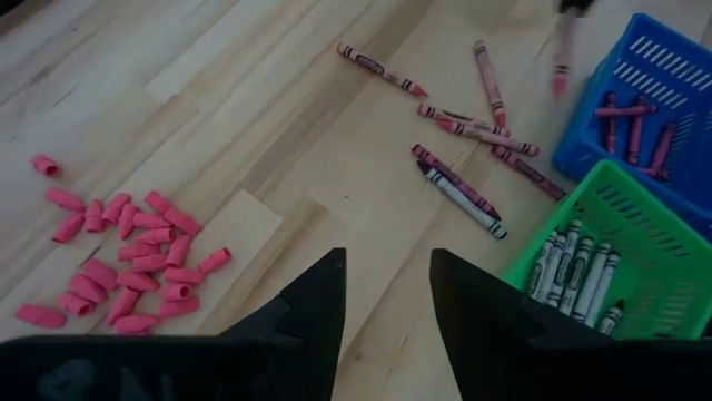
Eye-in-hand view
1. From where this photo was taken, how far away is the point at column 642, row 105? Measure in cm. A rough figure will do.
34 cm
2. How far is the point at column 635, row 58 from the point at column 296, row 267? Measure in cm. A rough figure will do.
36 cm
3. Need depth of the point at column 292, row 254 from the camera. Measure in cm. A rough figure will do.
27 cm
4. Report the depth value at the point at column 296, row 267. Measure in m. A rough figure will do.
0.26 m
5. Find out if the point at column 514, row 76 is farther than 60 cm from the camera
No
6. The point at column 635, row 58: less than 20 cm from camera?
No
